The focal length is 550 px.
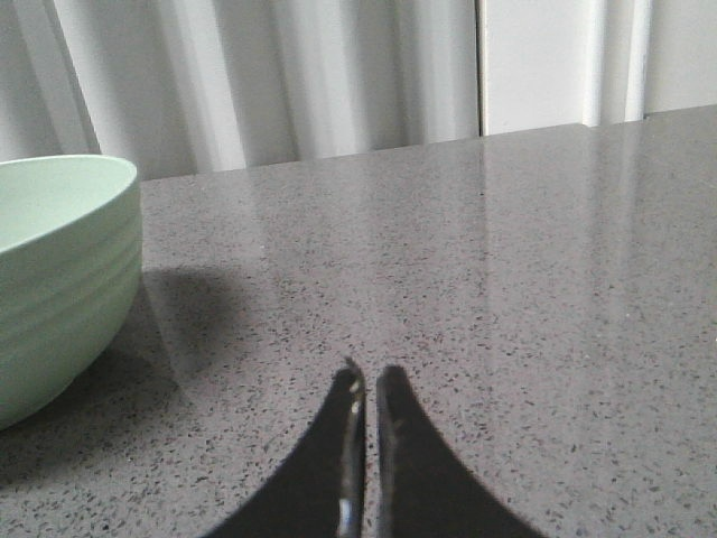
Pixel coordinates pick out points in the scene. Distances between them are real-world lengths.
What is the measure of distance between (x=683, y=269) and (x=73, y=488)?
32.6 cm

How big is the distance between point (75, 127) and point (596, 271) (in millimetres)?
602

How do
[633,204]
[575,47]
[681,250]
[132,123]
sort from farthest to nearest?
[132,123]
[575,47]
[633,204]
[681,250]

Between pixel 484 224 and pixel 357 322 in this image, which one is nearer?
pixel 357 322

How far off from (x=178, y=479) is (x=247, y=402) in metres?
0.046

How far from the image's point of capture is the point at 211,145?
662mm

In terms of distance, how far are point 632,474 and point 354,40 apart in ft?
1.724

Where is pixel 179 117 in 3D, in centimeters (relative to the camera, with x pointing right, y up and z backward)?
(-21.8, 16.7, -65.6)

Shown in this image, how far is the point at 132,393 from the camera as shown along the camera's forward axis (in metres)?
0.272

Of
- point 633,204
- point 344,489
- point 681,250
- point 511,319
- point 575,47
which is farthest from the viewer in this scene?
point 575,47

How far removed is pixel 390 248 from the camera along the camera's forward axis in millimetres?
394

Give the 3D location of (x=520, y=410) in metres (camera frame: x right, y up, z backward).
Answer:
(0.066, -0.064, -0.230)

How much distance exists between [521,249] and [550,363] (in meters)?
0.126

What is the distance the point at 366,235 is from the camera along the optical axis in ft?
1.373

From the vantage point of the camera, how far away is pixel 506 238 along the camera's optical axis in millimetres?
384

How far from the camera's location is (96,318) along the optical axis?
0.243 meters

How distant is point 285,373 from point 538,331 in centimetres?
12.9

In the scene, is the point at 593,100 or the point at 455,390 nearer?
the point at 455,390

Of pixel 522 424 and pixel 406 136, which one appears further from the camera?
pixel 406 136

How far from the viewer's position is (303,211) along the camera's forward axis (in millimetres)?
490

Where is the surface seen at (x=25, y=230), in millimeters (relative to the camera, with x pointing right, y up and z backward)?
(-210, 17, -344)

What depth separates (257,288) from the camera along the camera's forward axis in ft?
1.182

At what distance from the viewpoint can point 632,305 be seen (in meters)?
0.290
